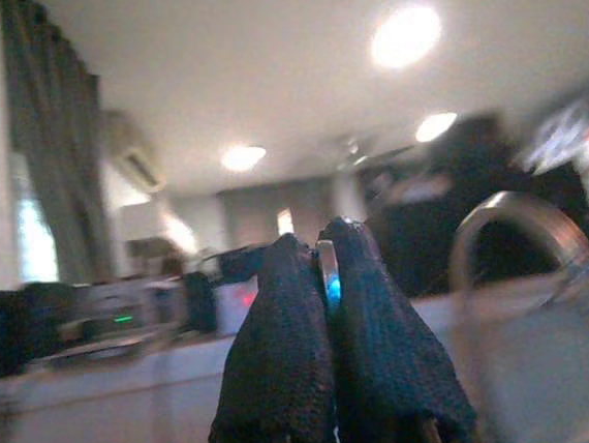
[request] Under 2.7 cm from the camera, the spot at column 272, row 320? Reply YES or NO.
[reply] NO
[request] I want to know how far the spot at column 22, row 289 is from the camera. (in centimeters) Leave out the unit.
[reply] 51.6
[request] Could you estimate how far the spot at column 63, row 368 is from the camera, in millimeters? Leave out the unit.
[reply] 417
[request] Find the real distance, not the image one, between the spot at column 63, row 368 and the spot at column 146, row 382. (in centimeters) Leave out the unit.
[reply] 8.7
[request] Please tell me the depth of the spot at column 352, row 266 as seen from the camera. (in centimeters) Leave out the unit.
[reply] 7.6
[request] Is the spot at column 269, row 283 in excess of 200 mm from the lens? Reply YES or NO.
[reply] NO
